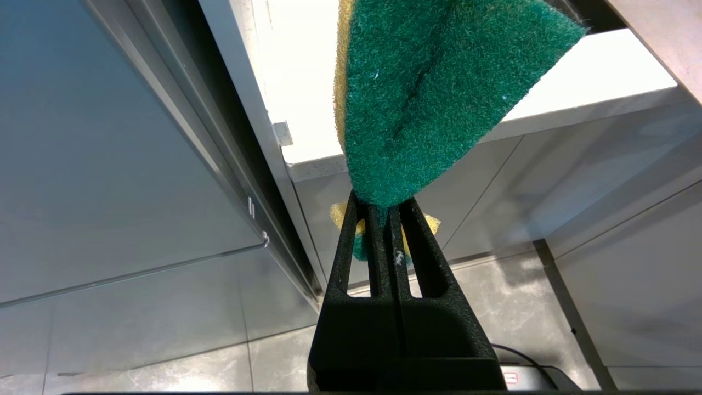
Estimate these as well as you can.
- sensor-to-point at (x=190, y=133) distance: 9.3 in.
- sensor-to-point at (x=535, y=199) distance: 29.6 in.
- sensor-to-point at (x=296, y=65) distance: 16.9 in.
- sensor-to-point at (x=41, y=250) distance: 12.2 in.
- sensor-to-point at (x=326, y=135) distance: 15.5 in.
